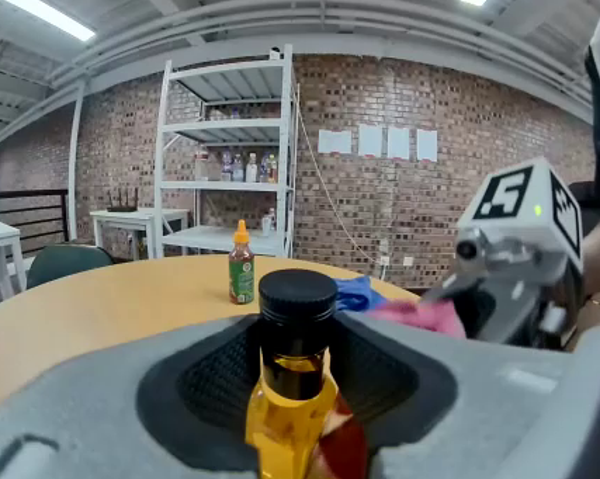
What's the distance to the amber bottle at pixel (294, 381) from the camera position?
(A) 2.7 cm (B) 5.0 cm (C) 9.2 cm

C

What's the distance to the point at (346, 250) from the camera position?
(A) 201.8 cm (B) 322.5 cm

A

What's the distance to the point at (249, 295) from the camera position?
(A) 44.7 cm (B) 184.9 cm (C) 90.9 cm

A

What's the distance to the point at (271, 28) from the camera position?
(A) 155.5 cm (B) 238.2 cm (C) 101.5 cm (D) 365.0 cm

A

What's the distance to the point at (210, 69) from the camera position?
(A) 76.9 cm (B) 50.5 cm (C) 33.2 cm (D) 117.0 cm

D

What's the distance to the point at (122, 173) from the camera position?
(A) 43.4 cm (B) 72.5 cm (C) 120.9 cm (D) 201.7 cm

D

